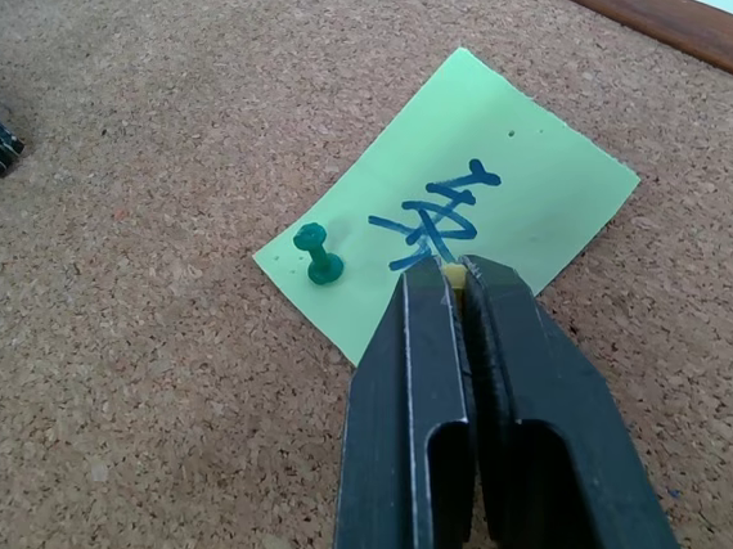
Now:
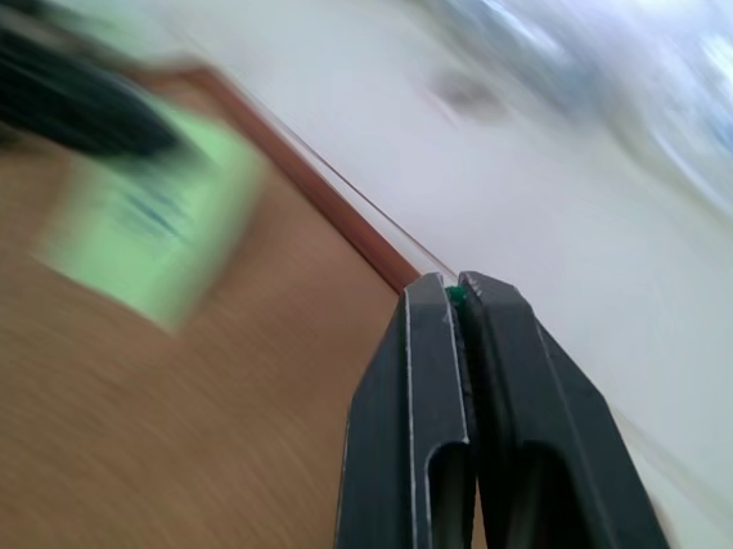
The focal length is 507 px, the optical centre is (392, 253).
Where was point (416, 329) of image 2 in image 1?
on the gripper
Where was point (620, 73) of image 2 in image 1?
out of view
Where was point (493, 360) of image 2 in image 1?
on the gripper
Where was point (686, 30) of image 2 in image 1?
out of view
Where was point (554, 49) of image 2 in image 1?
out of view
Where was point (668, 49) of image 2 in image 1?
out of view
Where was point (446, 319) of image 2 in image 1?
on the gripper
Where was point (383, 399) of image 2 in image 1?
on the gripper
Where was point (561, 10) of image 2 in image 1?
out of view
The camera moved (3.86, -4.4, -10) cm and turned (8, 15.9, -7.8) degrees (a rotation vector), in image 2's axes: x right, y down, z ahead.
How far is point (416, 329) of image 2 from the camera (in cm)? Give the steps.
In image 1: it moves with the camera, so can't triangulate
Estimated depth ≈ 7.2 cm
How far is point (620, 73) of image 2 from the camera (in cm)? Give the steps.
In image 1: out of view, so can't triangulate
Estimated depth ≈ 38.7 cm
